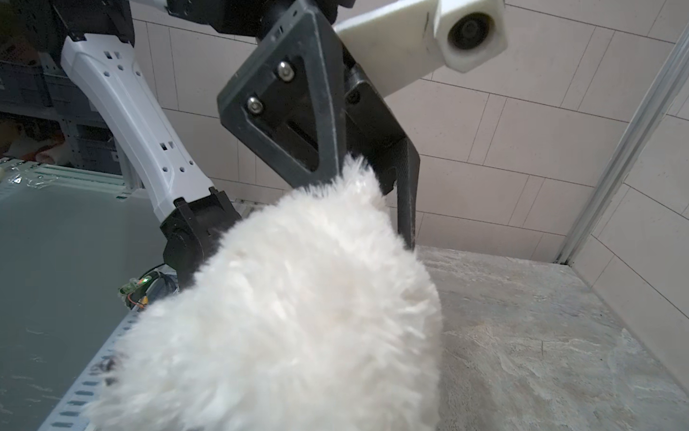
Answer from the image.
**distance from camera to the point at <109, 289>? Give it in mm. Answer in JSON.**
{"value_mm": 474}

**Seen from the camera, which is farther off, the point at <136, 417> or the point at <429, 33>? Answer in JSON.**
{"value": "point at <429, 33>"}

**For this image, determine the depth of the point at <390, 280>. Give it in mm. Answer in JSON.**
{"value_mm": 69}

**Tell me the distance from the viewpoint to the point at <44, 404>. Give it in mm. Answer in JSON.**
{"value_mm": 328}

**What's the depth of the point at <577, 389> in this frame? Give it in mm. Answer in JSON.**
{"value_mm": 432}

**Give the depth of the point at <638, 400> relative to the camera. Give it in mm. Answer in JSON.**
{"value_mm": 430}

